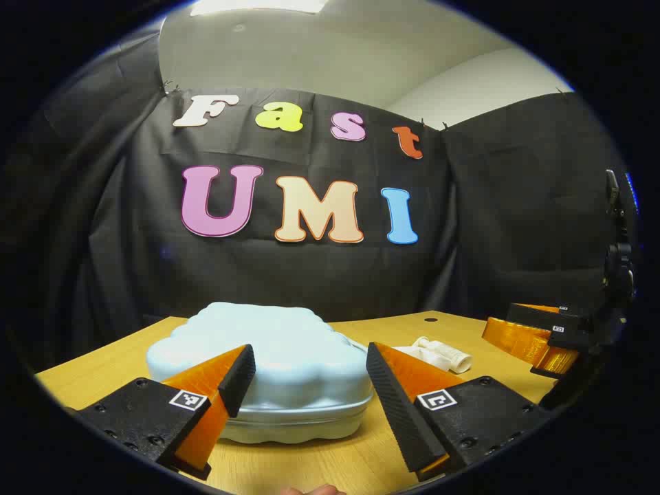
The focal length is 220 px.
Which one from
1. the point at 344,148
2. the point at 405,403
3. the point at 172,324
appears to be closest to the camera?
the point at 405,403

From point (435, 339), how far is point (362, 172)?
0.79 metres

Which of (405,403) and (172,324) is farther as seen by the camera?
(172,324)

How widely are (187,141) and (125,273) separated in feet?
2.21

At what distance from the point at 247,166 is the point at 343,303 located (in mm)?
714

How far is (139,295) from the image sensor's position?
1.953 feet

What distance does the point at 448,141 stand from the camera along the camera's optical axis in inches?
41.53

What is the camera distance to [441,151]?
105.2cm

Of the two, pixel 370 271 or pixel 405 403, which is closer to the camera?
pixel 405 403

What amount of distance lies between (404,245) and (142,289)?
1.11 meters

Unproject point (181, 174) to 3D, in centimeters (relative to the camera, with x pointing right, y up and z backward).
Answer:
(-57.7, 33.2, -67.8)

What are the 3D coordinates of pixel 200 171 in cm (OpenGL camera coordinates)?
(-49.6, 34.2, -70.3)

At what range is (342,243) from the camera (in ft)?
2.79

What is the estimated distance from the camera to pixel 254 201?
763 millimetres

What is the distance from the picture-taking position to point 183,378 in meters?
0.07

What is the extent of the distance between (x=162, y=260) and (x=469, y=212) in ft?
4.41

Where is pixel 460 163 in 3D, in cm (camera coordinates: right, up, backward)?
(73.3, 52.7, -98.0)

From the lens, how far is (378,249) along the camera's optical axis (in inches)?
35.36

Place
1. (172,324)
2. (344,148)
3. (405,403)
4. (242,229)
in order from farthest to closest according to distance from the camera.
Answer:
(344,148), (242,229), (172,324), (405,403)

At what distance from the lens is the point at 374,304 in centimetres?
86.9

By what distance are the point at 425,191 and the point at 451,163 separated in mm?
297

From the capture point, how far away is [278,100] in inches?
33.16

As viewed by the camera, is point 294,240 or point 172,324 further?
point 294,240
